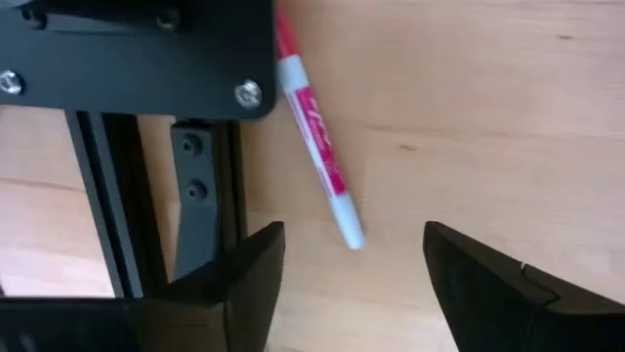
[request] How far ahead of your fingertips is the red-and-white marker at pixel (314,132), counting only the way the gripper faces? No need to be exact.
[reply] 4 centimetres.
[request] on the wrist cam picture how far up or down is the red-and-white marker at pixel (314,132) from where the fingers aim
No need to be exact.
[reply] Up: 3 centimetres.
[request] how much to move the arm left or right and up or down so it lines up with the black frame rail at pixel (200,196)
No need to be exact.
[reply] Left: 6 centimetres, up: 0 centimetres.
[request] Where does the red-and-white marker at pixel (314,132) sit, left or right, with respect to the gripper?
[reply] Left.
